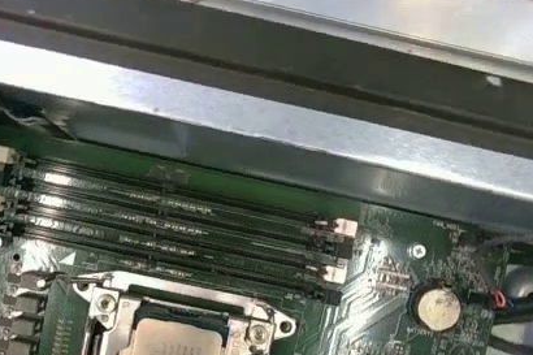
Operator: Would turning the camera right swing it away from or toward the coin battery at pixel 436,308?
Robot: toward
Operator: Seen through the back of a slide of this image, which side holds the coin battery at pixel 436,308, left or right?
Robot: left
